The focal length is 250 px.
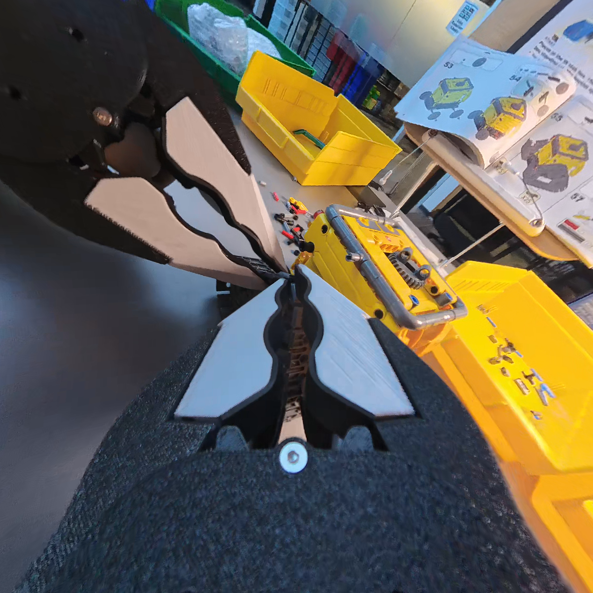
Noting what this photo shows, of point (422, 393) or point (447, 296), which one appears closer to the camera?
point (422, 393)

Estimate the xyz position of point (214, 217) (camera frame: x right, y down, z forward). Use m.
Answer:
(-0.091, -0.088, 0.276)

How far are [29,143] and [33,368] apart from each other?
0.11m

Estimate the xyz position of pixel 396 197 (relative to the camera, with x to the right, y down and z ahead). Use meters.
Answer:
(1.007, -0.995, 2.500)

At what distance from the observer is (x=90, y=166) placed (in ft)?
0.34

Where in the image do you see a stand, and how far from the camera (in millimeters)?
(497, 199), 347 millimeters

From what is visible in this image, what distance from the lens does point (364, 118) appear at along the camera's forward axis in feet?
1.90

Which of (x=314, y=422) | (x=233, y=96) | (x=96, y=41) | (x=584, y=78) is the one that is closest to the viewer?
(x=96, y=41)

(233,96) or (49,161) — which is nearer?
(49,161)

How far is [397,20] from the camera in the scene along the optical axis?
3.37 meters

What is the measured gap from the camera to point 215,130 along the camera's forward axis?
0.12 meters

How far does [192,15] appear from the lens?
1.366 ft

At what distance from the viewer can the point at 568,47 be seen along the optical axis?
12.59 inches

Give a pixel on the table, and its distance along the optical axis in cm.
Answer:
[64,321], 15.3 cm

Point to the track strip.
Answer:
(252,260)

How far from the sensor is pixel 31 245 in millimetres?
169

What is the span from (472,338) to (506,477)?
0.20 m

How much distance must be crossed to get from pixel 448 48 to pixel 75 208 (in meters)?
0.53

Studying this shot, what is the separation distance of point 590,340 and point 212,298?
567 millimetres

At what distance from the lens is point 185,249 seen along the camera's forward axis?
5.01 inches

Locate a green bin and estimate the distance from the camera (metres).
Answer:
(218, 64), 0.439 metres
